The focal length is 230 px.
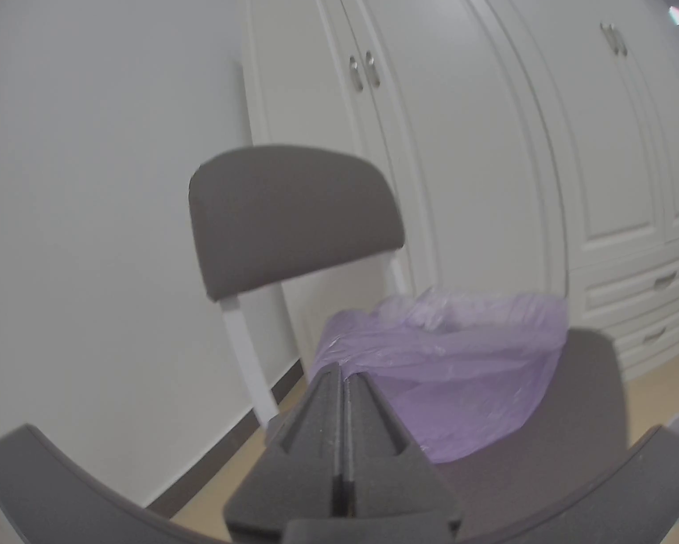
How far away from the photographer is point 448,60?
38.9cm

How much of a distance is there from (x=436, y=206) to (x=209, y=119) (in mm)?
790

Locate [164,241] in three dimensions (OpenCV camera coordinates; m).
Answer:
(-0.497, -0.076, 0.553)

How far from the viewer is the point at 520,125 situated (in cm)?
37.9

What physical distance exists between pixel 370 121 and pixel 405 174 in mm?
164

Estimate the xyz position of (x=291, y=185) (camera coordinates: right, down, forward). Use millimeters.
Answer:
(-70, -123, 312)

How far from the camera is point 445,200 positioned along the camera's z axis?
0.49 m

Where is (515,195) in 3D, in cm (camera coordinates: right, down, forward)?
(40.7, -16.8, 43.0)

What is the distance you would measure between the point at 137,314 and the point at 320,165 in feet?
1.88

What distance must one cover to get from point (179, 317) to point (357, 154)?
0.67 m

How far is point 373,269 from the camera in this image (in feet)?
1.90

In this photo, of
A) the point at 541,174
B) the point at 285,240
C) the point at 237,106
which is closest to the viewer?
the point at 285,240

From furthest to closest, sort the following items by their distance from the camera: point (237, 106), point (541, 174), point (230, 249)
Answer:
point (237, 106), point (541, 174), point (230, 249)

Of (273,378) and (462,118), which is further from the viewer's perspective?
(273,378)

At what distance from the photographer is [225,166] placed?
0.26 metres

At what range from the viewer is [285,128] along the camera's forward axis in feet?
1.91

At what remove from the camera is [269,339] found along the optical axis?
3.011ft

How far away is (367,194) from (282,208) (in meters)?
0.18

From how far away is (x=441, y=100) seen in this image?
0.43 m

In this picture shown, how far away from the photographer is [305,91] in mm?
532

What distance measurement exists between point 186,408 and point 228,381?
0.18 metres

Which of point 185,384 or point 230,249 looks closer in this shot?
point 230,249

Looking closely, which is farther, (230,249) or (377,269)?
(377,269)
